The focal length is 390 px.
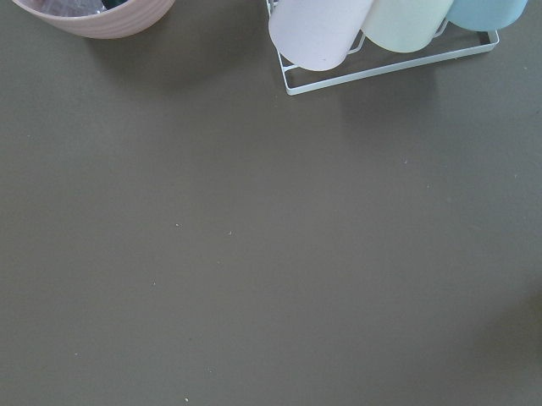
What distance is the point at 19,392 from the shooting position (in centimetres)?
40.9

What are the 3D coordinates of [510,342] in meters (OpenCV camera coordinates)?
(0.231, 0.133, 0.379)

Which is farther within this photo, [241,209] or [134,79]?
[134,79]

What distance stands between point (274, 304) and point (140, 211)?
175 millimetres

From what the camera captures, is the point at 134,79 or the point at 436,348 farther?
the point at 134,79

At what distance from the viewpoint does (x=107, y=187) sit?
433 millimetres

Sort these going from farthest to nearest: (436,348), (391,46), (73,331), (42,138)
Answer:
(42,138) → (73,331) → (436,348) → (391,46)

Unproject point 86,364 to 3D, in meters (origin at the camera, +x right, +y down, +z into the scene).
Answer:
(-0.191, 0.165, 0.407)

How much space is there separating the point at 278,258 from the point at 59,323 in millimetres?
241

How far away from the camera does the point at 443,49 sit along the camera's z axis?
425 mm

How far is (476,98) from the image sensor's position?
416 mm

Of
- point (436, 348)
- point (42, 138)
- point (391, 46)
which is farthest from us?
point (42, 138)

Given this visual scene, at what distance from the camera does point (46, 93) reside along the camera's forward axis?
45.4 centimetres

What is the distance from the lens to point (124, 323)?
1.346ft

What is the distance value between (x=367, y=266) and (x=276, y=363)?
0.439 feet

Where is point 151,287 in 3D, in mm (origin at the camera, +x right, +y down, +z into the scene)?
(-126, 86, 414)

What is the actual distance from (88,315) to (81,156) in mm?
174

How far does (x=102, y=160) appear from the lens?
0.437 metres

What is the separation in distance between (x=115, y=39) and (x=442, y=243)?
42.7cm

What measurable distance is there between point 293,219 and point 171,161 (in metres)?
0.148

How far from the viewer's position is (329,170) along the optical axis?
41.7 centimetres

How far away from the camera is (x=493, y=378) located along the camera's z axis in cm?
37.6

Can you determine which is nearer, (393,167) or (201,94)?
(393,167)
